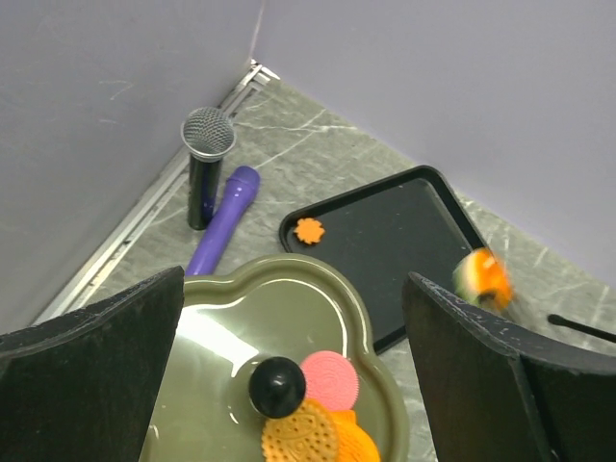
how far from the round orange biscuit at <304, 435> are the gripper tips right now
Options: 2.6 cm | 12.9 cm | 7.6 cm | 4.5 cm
12.9 cm
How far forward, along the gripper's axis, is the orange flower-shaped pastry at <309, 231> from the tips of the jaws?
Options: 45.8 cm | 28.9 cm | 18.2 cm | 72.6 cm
28.9 cm
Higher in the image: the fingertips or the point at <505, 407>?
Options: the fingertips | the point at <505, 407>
the fingertips
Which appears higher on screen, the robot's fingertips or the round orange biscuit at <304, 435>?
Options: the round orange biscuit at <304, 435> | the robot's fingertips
the robot's fingertips
